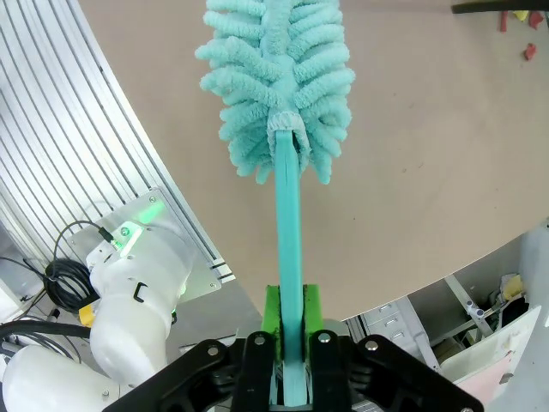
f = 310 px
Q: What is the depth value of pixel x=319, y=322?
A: 11.4 centimeters.
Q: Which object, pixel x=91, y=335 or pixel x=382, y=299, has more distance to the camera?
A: Pixel x=382, y=299.
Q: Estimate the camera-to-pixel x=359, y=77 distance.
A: 30.6 centimeters.
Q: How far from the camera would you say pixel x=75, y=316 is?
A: 60.9 centimeters.
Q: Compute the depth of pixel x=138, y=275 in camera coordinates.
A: 42.4 centimeters.
